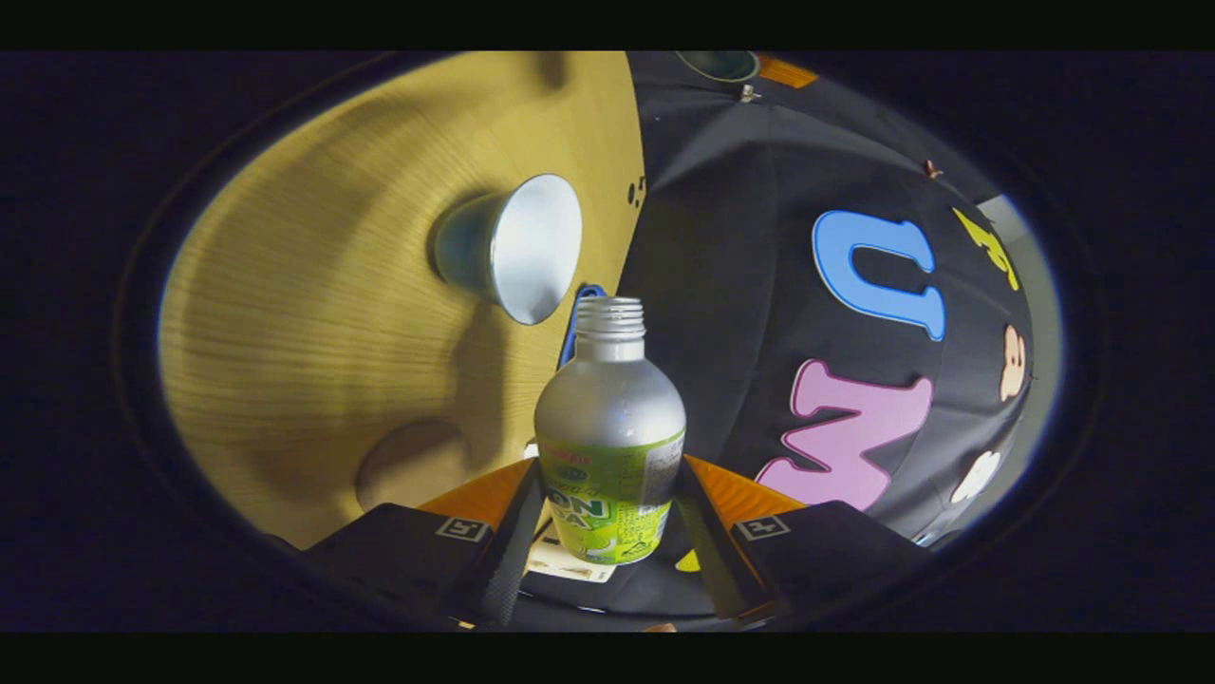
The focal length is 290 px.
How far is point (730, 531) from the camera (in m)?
0.071
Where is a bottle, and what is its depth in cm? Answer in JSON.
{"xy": [609, 407], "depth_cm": 10.5}
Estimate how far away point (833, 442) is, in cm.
35.2
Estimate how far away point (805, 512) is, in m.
0.066
